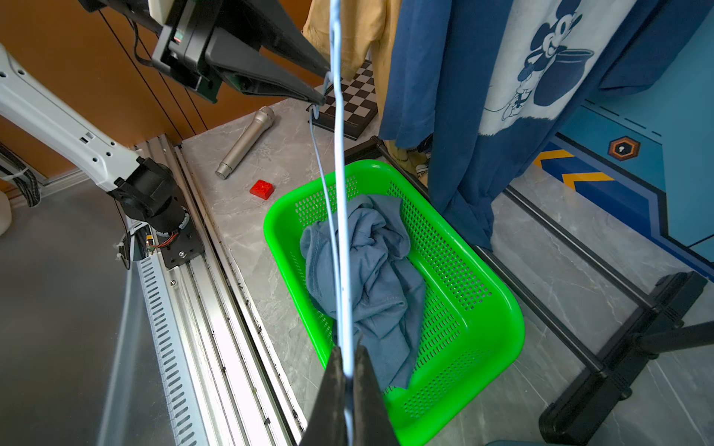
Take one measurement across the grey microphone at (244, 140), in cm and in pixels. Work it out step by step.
True size ≈ 22.8 cm
Opposite edges: (216, 174), (271, 109)
Size in the image = √((271 − 216)² + (174 − 109)²) = 85 px
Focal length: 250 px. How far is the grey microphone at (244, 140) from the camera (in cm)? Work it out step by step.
Depth = focal length × true size / size in the image = 250 × 22.8 / 85 = 67.1 cm
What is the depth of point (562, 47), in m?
0.321
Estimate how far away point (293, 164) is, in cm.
62.9
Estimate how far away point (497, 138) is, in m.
0.401
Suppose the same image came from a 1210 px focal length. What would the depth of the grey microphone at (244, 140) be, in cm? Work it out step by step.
Depth = focal length × true size / size in the image = 1210 × 22.8 / 85 = 324.6 cm
